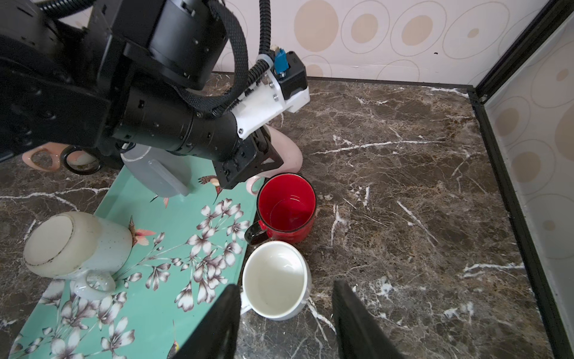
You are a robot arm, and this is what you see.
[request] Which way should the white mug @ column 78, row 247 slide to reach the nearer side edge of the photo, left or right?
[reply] Left.
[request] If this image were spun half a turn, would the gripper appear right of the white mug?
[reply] No.
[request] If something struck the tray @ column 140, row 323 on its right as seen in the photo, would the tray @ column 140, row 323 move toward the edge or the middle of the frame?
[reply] The edge.
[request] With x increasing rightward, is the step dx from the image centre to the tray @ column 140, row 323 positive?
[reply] No.
